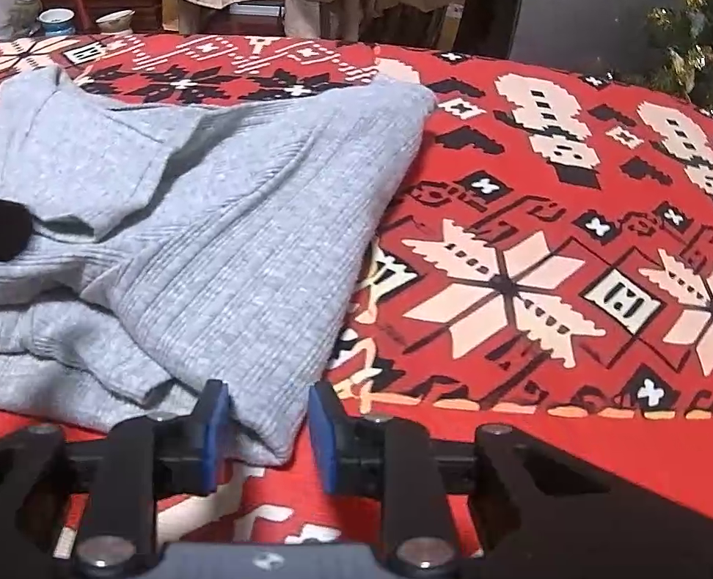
Operator: quick check: point <40, 23> or point <400, 158> closer to cam?
A: point <40, 23>
B: point <400, 158>
Robot: B
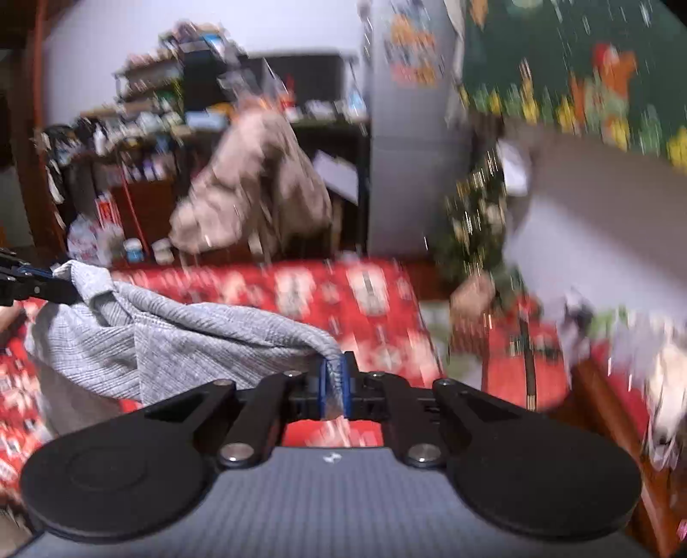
Operator: quick check: point <110, 346> or point <442, 243> closer to cam?
A: point <110, 346>
B: point <442, 243>
Robot: A
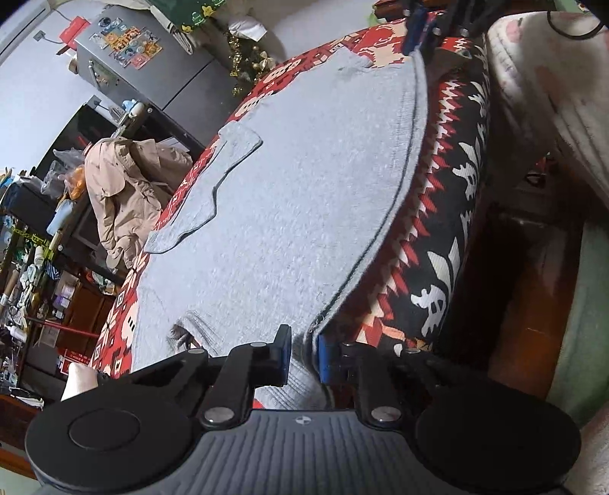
Operator: quick check: point <423, 259> or point <238, 212> closer to cam?
A: point <423, 259>
B: point <238, 212>
Robot: A
